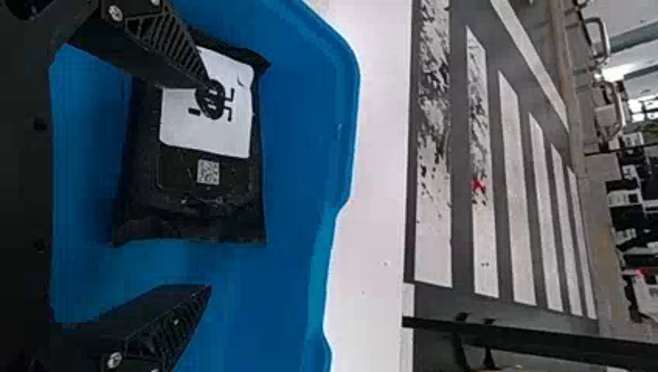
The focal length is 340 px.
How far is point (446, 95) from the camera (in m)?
2.389
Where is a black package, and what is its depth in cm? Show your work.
Position in the image: (193, 168)
Opposite edges: (128, 138), (260, 140)
Span in pixels = √((260 − 128)² + (140 − 138)²) = 132 px
Actual span ≈ 7.9 cm
Depth = focal length × actual span / span in pixels = 340 × 7.9 / 132 = 20.3 cm
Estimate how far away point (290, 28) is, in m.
0.225
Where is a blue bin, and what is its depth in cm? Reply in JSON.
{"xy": [259, 334], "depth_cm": 20.2}
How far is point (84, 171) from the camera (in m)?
0.179
